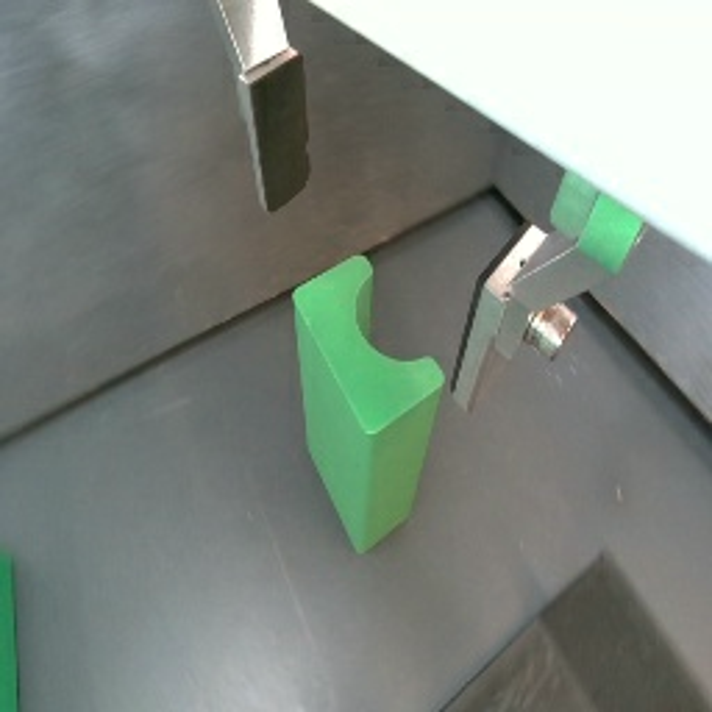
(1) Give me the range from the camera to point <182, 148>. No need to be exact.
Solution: 27 cm
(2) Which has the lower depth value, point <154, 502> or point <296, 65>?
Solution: point <296, 65>
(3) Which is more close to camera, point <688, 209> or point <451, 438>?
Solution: point <688, 209>
